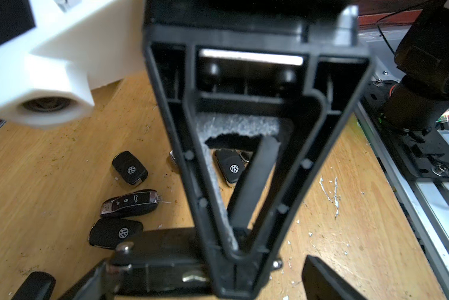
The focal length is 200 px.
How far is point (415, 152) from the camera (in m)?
0.277
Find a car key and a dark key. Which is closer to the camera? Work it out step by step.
Car key: pixel (135, 204), depth ≈ 25.7 cm
Dark key: pixel (129, 167), depth ≈ 29.8 cm
Compare the depths: 25.7 < 29.8
Closer: car key
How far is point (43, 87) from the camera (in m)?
0.071
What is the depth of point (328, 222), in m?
0.245
